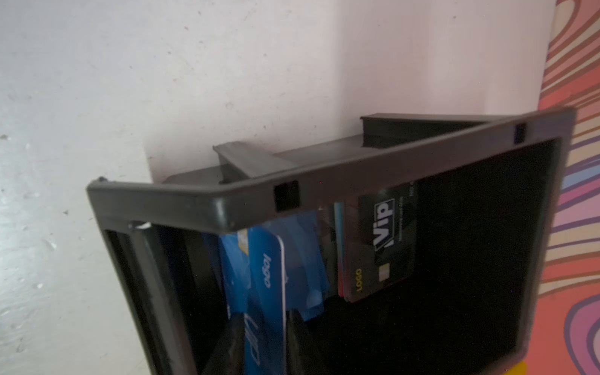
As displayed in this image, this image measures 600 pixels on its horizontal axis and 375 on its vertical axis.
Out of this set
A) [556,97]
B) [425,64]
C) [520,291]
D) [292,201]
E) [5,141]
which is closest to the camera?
[292,201]

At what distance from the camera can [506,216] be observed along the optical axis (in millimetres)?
133

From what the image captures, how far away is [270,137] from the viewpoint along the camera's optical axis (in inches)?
5.46

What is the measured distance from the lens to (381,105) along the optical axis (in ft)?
0.558

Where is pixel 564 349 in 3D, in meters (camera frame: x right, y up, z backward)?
(0.275, -0.159, -0.312)

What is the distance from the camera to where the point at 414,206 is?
0.175 meters

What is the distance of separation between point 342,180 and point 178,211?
44 millimetres

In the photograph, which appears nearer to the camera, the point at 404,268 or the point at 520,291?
the point at 520,291

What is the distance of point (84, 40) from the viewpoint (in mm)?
91

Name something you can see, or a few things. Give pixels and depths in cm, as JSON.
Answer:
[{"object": "blue card", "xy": [264, 265], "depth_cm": 8.7}]

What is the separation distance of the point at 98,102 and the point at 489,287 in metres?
0.208

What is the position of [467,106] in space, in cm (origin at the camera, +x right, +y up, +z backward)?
(12.4, 5.8, -20.8)

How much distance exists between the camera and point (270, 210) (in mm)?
62

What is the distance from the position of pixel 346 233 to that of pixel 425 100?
4.17 inches

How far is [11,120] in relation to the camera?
86 mm

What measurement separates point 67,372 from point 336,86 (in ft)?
0.675

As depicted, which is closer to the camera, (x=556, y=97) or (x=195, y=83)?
(x=195, y=83)

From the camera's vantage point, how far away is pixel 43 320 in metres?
0.108
